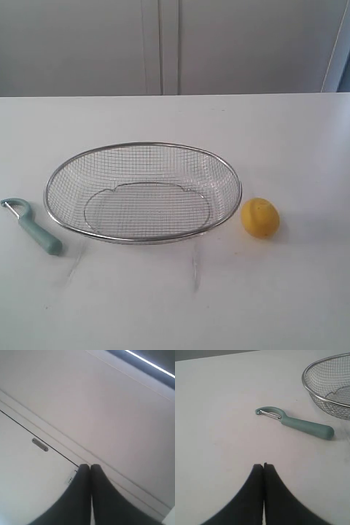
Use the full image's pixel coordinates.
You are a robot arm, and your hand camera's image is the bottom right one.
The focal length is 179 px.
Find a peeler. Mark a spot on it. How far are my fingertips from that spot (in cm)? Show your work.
Where the fingertips would meet: pixel (263, 477), depth ≈ 12.0 cm
Peeler: pixel (299, 423), depth ≈ 32.4 cm
Ahead = object depth - fingertip depth = 32.4 - 12.0 = 20.4 cm
Right of the fingertips ≈ 6.9 cm
Down from the fingertips ≈ -4.3 cm
Straight-line distance = sqrt(ahead^2 + right^2 + down^2) = sqrt(20.4^2 + 6.9^2 + (-4.3)^2) = 22.0 cm
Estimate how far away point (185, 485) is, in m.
0.264
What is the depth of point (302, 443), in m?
0.309
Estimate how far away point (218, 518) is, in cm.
6.2
